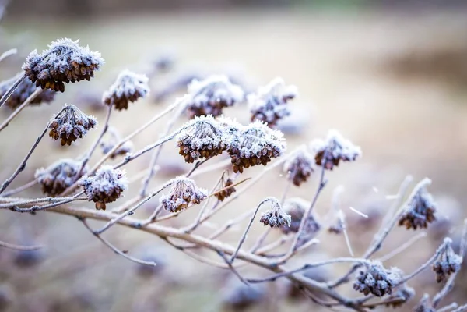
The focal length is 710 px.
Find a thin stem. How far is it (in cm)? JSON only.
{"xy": [117, 249], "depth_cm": 31.8}
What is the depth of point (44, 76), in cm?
28.1
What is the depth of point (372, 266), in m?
0.317
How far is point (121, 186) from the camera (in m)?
0.285
